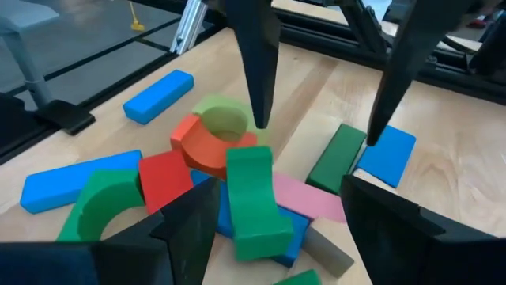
Does the green bar @ (310, 274) appear on the left or right relative to the tool tip?
right

The gripper should point straight at the pink bar @ (311, 202). How far must it move in each in-plane direction?
right 3 centimeters; down 4 centimeters

am i left of the blue block @ (155, 99)
nope

Distance between end-effector fingertips and the green block @ (262, 229)?
3 centimeters

How far away along the pointing direction is the pink bar @ (311, 202) from the gripper fingertips?
5 centimeters

